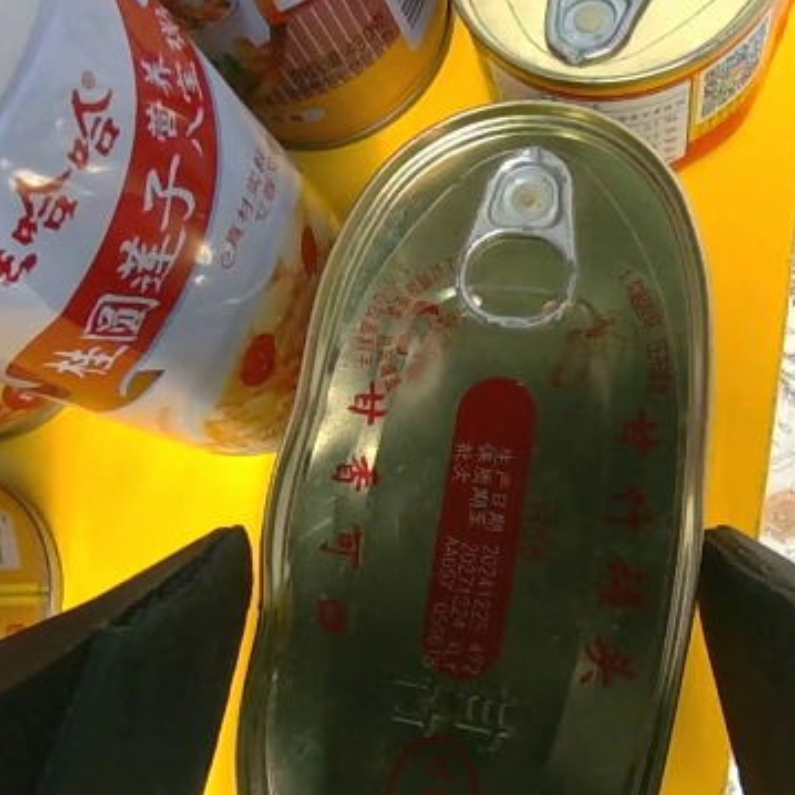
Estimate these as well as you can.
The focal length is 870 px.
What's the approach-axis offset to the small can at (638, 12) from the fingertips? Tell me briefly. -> 0.075 metres forward.
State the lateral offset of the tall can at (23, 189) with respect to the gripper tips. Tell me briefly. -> About 0.051 metres left, I think.
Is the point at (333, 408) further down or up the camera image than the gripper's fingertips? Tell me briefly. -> In the camera image, the point at (333, 408) appears further up.
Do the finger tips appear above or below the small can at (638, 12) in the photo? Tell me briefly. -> In the photo, the finger tips are below the small can at (638, 12).
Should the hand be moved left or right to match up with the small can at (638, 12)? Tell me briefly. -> Right for the small can at (638, 12).
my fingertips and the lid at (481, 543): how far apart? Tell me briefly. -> About 0.016 metres.
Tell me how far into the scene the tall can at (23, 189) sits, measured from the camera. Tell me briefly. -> Its depth is about 0.097 metres.
